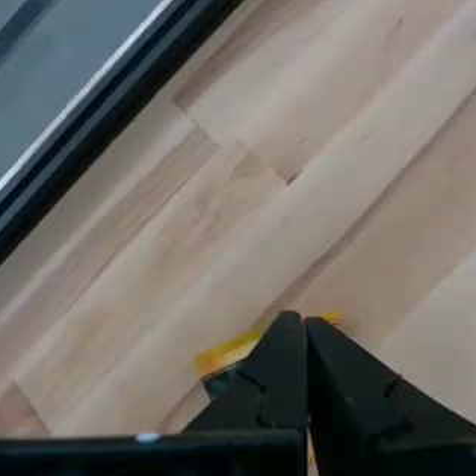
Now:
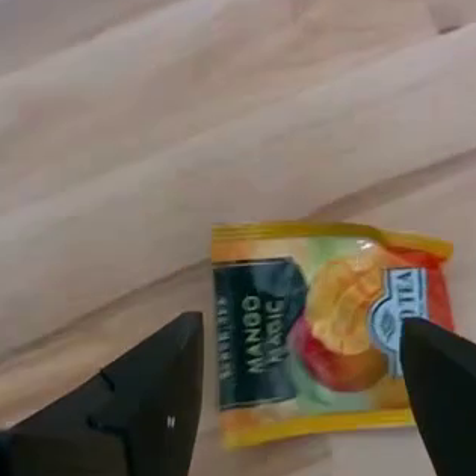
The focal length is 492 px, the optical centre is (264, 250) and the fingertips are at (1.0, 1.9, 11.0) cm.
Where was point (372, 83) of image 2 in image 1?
[260, 230]
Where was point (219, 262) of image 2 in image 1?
[208, 374]
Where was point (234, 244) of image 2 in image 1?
[212, 360]
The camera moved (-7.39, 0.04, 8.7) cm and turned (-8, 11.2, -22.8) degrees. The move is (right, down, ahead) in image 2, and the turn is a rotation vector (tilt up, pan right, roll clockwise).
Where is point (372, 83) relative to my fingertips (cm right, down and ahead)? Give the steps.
Match in image 1: (260, 230)
Lens distortion: small
Corrected for the turn = (260, 230) rotated by (8, -11.2, 22.8) degrees = (186, 142)
Shift in x = 186 - 372 = -186 px
Pixels from centre = 186 - 264 = -78 px
Depth = (focal length × move right - pixels from centre × move ahead) / shift = (492 × (-7.39) - (-78) × 8.7) / (-186) = (-3635.88 - (-678.6)) / (-186) = -2957.28 / (-186) = 15.9 cm
Right of the camera = (x - centre x) × depth / focal length = (372 - 264) × 15.9 / 492 = 3.5 cm
Down from the camera = (y - centre y) × depth / focal length = (83 - 250) × 15.9 / 492 = -5.4 cm
Offset = (right, down, depth) - fingertips = (3.5, -5.4, 15.9) - (1.0, 1.9, 11.0) = (2.5, -7.3, 4.9) cm
If I closed now, would that point be between the fingertips? no
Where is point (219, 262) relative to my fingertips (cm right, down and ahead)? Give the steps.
Match in image 1: (208, 374)
Lens distortion: small
Corrected for the turn = (208, 374) rotated by (8, -11.2, 22.8) degrees = (80, 258)
Shift in x = 80 - 219 = -139 px
Pixels from centre = 80 - 264 = -184 px
Depth = (focal length × move right - pixels from centre × move ahead) / shift = (492 × (-7.39) - (-184) × 8.7) / (-139) = (-3635.88 - (-1600.8)) / (-139) = -2035.08 / (-139) = 14.6 cm
Right of the camera = (x - centre x) × depth / focal length = (219 - 264) × 14.6 / 492 = -1.3 cm
Down from the camera = (y - centre y) × depth / focal length = (262 - 250) × 14.6 / 492 = 0.4 cm
Offset = (right, down, depth) - fingertips = (-1.3, 0.4, 14.6) - (1.0, 1.9, 11.0) = (-2.3, -1.5, 3.6) cm
If I closed now, would that point be between the fingertips? no
